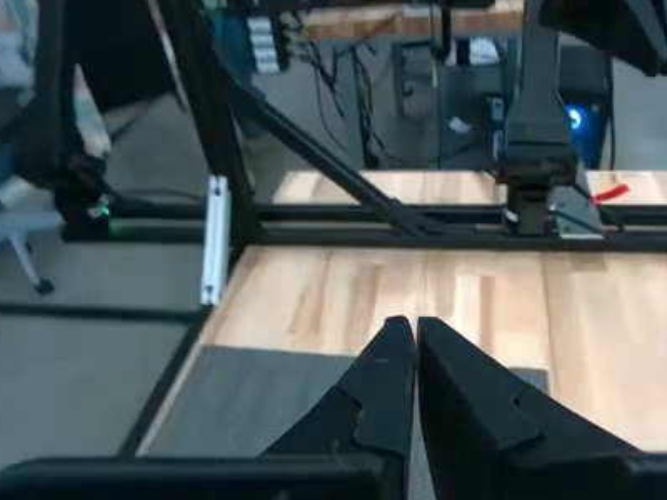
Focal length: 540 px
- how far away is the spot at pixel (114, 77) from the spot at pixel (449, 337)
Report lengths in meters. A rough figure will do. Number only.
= 3.5
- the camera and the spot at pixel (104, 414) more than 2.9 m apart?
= no
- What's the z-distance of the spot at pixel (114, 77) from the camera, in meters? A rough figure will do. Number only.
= 3.2
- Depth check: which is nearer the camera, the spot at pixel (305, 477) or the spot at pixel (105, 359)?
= spot at pixel (305, 477)
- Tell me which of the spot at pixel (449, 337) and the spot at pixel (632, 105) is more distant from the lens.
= spot at pixel (632, 105)
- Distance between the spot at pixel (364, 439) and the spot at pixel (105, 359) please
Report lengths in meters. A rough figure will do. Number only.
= 1.9
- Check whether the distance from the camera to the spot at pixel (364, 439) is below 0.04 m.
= no
